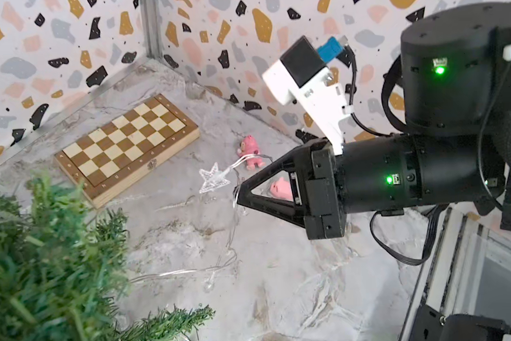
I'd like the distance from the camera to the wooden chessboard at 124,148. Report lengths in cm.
about 58.3 cm

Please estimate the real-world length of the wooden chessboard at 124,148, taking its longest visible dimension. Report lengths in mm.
about 238 mm

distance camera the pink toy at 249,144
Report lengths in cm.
about 61.1 cm

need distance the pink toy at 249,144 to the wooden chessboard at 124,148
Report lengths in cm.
about 23.4 cm

